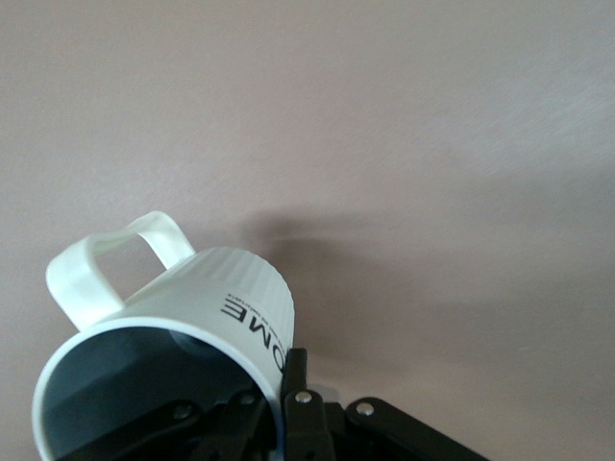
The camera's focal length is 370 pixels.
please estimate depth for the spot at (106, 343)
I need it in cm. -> ~14 cm
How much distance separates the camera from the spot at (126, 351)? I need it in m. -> ~0.16 m
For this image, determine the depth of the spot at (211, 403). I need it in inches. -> ~7 in
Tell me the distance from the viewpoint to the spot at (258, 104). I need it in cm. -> ~24 cm
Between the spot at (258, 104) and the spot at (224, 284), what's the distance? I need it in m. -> ~0.15 m
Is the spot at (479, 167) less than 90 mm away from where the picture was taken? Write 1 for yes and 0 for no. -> 0
